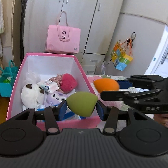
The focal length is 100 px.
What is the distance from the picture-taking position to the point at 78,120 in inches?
6.77

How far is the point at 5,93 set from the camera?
688 mm

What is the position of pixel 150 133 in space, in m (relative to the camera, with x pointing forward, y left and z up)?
(0.049, -0.046, -0.035)

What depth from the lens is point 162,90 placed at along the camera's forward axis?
5.31 inches

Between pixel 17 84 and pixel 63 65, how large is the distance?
0.225 m

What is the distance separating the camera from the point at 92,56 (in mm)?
1215

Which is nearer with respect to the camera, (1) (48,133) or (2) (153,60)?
(1) (48,133)

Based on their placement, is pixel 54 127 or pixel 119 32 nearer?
pixel 54 127

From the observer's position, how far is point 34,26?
2.290ft

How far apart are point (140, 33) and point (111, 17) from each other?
42.1cm

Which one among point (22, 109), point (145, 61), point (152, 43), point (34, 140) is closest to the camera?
point (34, 140)

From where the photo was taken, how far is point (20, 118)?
72mm

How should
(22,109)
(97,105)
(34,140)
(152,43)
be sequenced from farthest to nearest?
(152,43) → (22,109) → (97,105) → (34,140)

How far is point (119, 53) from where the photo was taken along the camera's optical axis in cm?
90.5

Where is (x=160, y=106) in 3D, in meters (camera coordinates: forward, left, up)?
(0.100, -0.106, -0.032)

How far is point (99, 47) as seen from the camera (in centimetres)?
115.5

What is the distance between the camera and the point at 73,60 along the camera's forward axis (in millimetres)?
392

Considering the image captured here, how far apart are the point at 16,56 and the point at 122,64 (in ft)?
4.070

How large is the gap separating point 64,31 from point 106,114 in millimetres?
877

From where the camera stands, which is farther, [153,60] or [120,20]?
[120,20]

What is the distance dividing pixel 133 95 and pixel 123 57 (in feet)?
2.629

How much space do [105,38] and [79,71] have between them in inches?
37.90

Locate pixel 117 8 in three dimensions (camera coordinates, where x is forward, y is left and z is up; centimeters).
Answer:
(83.9, -40.9, 89.7)
